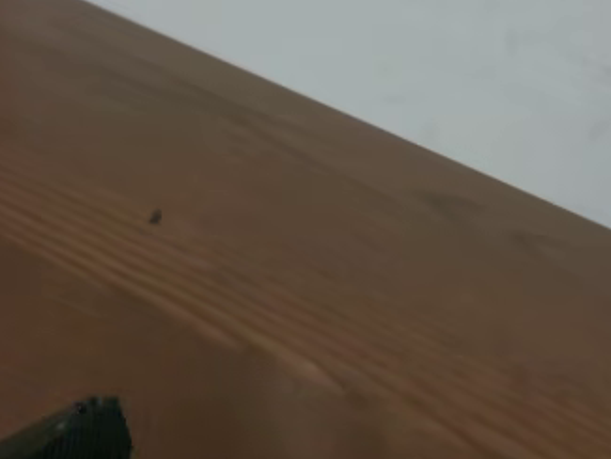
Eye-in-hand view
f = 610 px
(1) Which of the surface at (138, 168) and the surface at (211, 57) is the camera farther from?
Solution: The surface at (211, 57).
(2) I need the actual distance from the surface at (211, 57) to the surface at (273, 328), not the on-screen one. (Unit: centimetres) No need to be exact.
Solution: 38 centimetres.
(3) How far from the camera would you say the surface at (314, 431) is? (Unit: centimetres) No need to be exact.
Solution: 30 centimetres.
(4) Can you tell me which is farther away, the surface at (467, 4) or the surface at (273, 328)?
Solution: The surface at (467, 4).
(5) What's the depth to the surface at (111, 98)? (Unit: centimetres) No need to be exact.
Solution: 51 centimetres.
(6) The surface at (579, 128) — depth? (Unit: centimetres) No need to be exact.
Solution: 54 centimetres.
